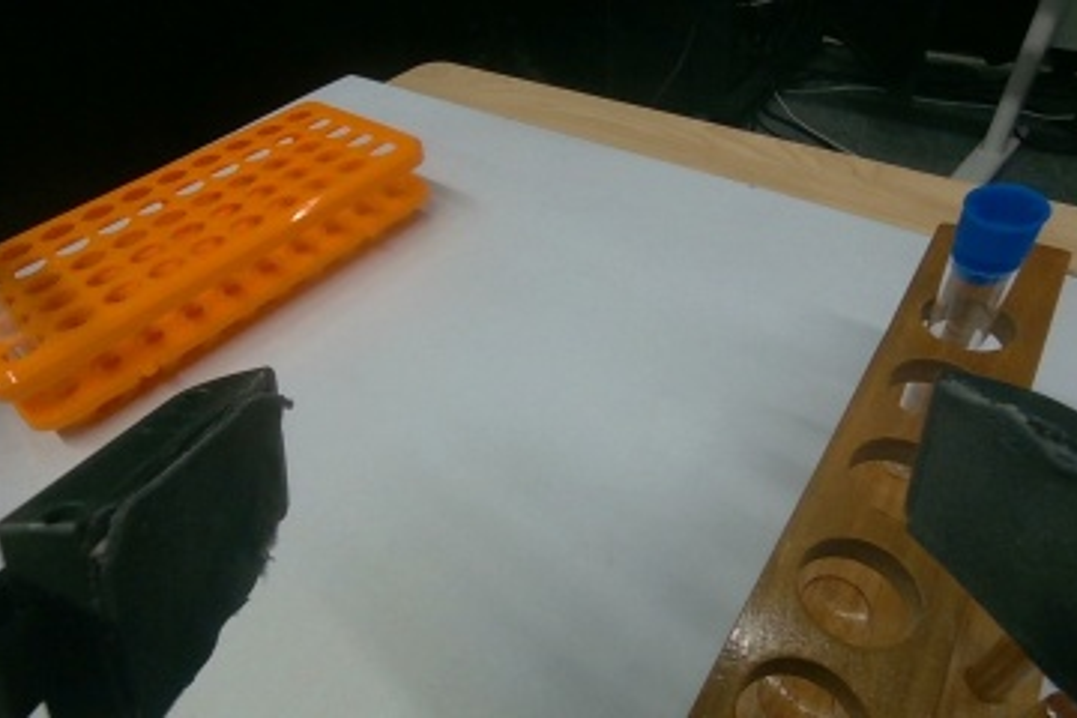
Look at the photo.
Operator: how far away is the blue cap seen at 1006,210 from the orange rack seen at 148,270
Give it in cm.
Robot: 33.4
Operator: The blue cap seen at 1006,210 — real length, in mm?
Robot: 22
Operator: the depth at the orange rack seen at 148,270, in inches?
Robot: 12.3
